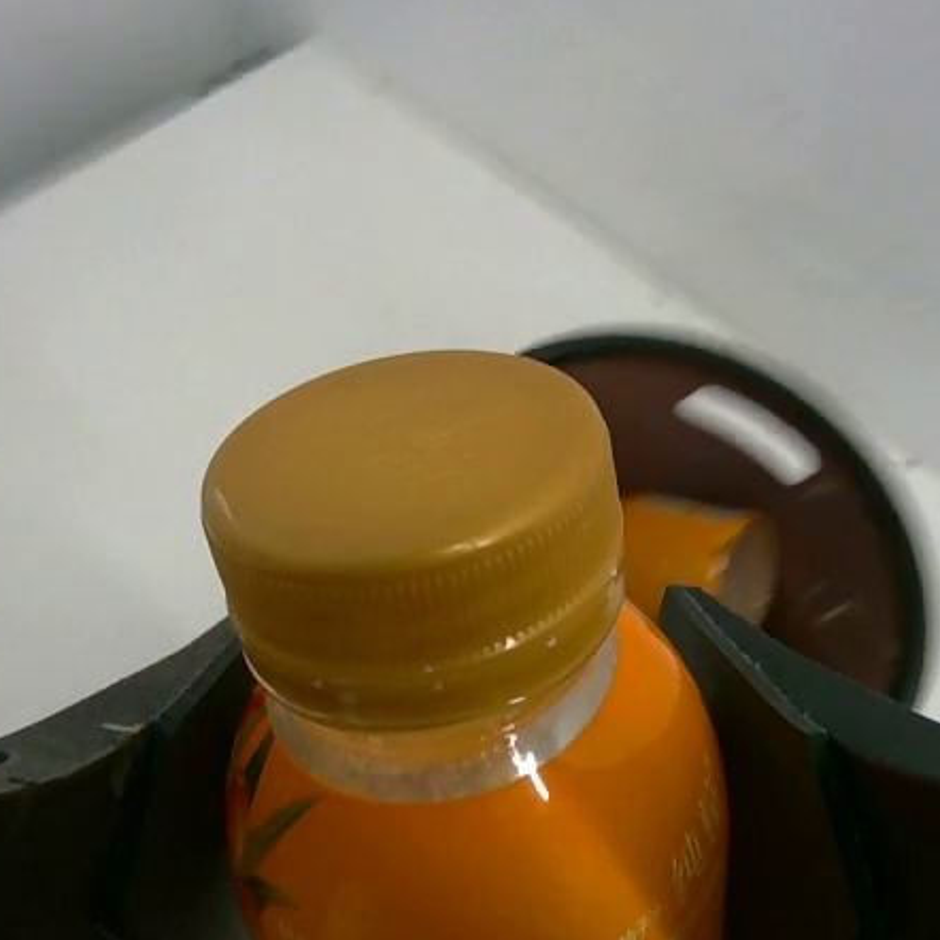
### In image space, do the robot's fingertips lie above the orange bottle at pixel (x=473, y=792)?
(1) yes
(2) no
(1) yes

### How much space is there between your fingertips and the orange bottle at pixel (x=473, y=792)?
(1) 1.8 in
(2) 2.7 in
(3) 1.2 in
(2) 2.7 in

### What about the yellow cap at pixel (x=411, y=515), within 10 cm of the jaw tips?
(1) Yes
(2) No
(1) Yes

